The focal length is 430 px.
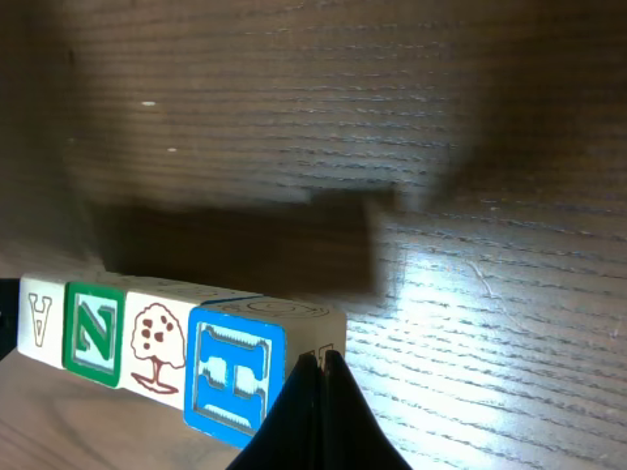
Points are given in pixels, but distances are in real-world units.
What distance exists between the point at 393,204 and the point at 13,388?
25.8 centimetres

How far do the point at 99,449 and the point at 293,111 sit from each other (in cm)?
21.7

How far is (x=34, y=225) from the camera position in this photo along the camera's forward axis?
19.1 centimetres

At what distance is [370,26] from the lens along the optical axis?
0.11 meters

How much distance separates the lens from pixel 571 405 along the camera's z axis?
12.0cm

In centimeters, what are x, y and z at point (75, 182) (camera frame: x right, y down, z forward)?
(-9.8, -2.2, 17.2)

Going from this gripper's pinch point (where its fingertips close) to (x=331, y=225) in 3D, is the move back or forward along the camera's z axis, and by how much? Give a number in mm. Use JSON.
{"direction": "forward", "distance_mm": 37}

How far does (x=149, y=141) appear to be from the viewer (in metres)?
0.15

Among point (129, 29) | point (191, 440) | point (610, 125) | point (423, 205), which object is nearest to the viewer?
point (610, 125)

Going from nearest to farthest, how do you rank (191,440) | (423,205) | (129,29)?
1. (423,205)
2. (129,29)
3. (191,440)

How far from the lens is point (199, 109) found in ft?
0.45

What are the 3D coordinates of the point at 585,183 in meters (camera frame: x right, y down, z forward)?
(0.066, -0.012, 0.102)

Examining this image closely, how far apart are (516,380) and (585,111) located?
76mm

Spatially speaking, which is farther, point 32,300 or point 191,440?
point 191,440

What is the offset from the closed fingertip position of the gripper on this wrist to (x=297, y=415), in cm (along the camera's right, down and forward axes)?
(-0.2, -0.6, -2.7)

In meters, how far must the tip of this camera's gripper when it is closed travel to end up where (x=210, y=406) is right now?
0.03

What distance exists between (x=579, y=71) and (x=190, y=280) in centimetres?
13.8

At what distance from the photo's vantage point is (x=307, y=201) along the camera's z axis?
0.436 feet

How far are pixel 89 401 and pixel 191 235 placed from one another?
0.13 m

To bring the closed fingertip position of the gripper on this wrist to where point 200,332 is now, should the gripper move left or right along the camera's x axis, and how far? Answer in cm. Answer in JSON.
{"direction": "left", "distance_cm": 2.8}

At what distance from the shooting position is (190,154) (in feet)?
0.48

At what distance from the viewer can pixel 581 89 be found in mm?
97

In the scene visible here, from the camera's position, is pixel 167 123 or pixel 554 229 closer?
pixel 554 229

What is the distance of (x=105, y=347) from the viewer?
12.9 centimetres

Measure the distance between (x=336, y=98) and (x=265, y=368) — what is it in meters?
0.07

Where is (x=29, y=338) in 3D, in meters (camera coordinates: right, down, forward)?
(-0.104, 0.038, 0.153)

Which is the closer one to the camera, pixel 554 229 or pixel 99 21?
pixel 554 229
